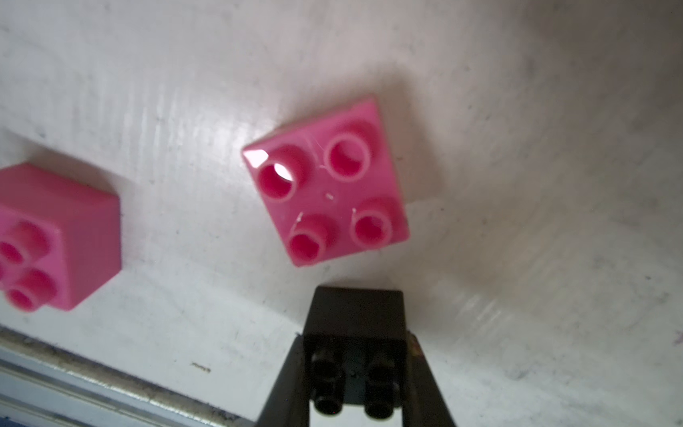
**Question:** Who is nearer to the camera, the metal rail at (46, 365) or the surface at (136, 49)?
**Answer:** The surface at (136, 49)

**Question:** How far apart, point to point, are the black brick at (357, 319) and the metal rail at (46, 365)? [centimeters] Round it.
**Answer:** 14cm

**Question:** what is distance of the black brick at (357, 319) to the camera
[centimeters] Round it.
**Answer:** 9cm

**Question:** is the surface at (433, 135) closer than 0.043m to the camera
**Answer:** No

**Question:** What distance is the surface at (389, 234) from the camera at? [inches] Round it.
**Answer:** 3in

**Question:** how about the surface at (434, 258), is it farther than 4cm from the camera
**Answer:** Yes

